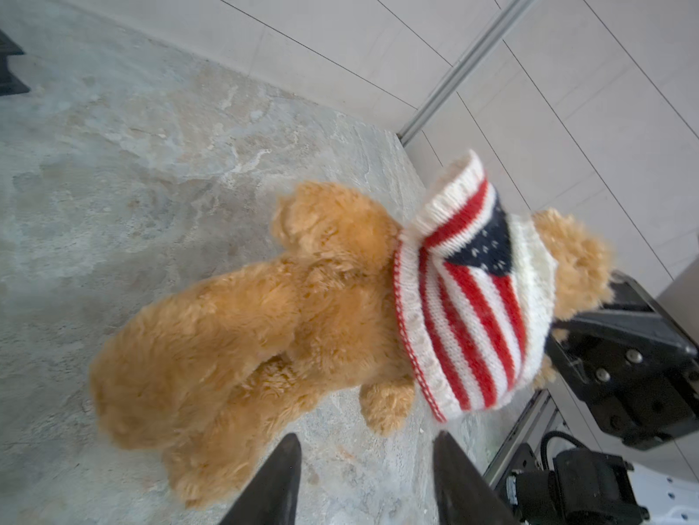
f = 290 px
Operator: If the gripper must move away from the bear at pixel column 256, row 327, should it shift right or left in this view?
Robot: right
Operator: If a hook dragged the sweater at pixel column 469, row 318 horizontally until it lined up with the picture's centre, would it move left or right?
Robot: left
Operator: To put the sweater at pixel column 469, row 318 dead centre, is aiming the camera a bit more to the left the correct fix?
Robot: no
